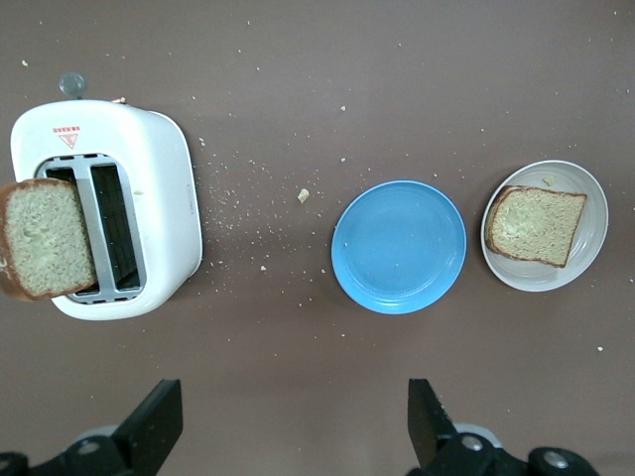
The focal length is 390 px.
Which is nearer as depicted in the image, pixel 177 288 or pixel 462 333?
pixel 177 288

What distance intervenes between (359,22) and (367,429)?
621mm

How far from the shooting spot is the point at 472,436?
0.344 ft

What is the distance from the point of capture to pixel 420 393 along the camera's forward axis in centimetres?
13.5

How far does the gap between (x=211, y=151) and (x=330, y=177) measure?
6.62 inches

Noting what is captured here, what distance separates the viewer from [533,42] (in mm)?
530

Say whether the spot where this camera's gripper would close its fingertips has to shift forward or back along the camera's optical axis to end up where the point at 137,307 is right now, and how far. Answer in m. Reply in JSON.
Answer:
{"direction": "forward", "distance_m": 0.232}

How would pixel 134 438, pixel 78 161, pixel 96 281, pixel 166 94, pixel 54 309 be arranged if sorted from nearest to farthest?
pixel 134 438, pixel 78 161, pixel 96 281, pixel 166 94, pixel 54 309

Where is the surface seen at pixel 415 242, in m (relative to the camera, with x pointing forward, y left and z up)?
(0.571, -0.140, 0.000)

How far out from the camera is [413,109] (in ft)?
1.760

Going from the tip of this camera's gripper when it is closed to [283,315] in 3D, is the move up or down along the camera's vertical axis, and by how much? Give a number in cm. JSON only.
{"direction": "down", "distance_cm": 5.0}

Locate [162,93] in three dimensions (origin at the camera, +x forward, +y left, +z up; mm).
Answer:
(505, 210, 197)

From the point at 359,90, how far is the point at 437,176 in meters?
0.164

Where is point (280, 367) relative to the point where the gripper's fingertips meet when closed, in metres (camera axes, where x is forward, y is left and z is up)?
(0.439, 0.053, -0.134)

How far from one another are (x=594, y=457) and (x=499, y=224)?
49.3 centimetres

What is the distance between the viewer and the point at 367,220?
0.557 meters

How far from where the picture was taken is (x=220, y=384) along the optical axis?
23.67 inches

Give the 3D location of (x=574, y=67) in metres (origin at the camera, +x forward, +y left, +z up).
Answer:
(0.542, -0.361, 0.248)

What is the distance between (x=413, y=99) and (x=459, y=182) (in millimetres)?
138

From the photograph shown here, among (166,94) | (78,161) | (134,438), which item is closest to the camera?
(134,438)

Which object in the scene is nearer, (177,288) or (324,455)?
(177,288)

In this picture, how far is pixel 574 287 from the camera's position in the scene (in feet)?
2.016

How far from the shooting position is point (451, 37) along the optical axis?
1.708ft

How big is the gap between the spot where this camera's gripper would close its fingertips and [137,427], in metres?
0.067

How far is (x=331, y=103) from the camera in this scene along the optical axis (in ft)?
1.726

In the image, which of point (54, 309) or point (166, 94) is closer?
point (166, 94)

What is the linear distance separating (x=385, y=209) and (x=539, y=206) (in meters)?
0.226
